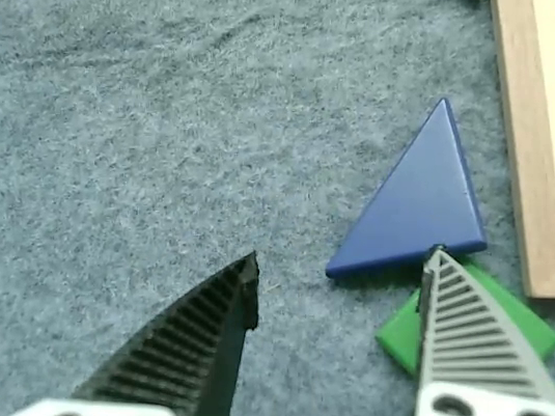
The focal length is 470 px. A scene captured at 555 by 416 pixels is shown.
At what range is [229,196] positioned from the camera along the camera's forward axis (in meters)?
0.16

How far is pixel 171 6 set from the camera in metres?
0.18

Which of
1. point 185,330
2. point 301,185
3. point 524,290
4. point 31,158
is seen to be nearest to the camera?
point 185,330

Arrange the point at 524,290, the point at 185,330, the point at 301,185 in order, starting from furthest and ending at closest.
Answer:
1. the point at 301,185
2. the point at 524,290
3. the point at 185,330

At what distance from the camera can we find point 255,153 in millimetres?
163

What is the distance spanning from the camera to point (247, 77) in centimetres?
16.9

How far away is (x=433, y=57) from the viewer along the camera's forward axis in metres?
0.15

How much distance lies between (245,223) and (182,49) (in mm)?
72

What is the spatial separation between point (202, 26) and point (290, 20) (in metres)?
0.03

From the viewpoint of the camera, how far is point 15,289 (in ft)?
0.59

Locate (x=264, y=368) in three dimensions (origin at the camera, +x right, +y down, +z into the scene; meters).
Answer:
(-0.004, 0.051, 0.150)

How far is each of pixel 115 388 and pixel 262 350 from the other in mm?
73

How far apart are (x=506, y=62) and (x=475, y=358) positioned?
96mm

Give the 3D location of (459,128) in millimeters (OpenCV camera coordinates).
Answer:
(57, -25, 147)

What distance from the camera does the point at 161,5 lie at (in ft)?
0.59

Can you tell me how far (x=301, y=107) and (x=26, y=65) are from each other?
0.12 metres

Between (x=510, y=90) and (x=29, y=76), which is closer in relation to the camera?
(x=510, y=90)

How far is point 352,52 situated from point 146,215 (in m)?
0.09

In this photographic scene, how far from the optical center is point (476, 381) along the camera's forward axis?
0.07 metres

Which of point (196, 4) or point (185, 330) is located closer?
point (185, 330)

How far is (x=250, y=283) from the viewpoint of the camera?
0.12 meters

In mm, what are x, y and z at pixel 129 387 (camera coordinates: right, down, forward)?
(-26, 32, 84)

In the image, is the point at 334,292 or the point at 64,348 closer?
the point at 334,292
